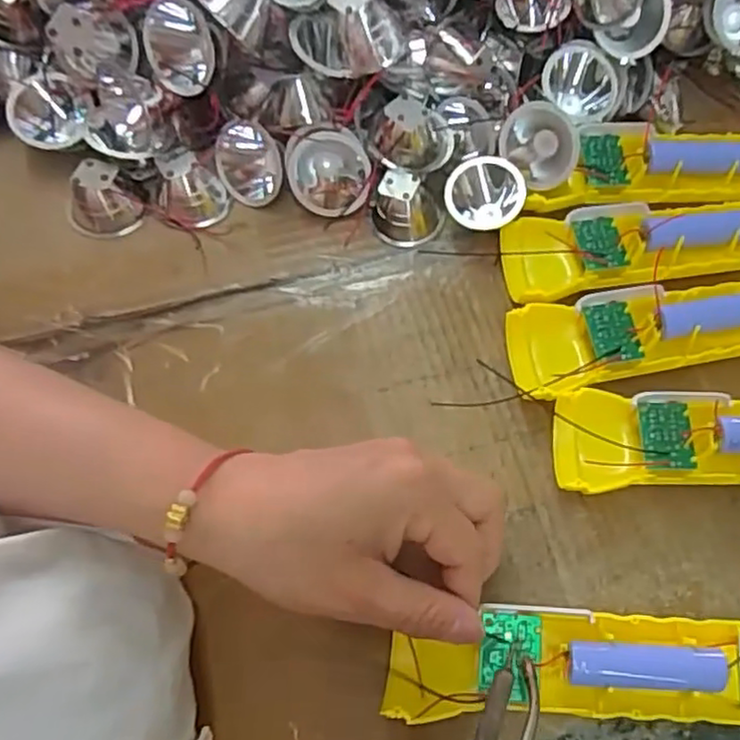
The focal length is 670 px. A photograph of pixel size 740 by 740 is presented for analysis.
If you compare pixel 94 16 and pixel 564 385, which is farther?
pixel 94 16

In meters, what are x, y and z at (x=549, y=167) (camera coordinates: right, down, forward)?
(0.107, -0.116, 0.386)

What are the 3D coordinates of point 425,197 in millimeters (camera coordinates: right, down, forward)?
(36, -94, 389)

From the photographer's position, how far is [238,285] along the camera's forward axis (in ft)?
1.26

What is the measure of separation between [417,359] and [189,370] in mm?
118

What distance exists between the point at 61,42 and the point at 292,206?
12.3 centimetres

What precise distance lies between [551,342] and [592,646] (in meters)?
0.16

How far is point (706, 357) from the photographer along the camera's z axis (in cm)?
31.2

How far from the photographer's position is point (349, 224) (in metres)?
0.40

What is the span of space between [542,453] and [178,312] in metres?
0.20

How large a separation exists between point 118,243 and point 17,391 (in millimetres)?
143

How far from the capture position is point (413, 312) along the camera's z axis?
0.37 metres

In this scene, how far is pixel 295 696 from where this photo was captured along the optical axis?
291 millimetres

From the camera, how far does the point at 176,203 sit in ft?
1.34

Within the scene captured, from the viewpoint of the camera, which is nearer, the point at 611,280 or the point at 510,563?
the point at 510,563

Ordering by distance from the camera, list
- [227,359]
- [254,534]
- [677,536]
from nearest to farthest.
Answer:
[254,534]
[677,536]
[227,359]

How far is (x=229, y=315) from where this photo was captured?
0.38m

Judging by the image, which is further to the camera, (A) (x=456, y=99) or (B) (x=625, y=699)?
(A) (x=456, y=99)

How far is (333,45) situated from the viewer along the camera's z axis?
14.98 inches

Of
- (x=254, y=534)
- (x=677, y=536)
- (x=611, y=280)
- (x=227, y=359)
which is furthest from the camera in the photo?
(x=227, y=359)

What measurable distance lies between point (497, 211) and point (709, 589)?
0.23 meters

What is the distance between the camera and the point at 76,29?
374 millimetres

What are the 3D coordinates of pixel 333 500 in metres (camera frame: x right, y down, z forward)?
(-0.011, 0.047, 0.236)
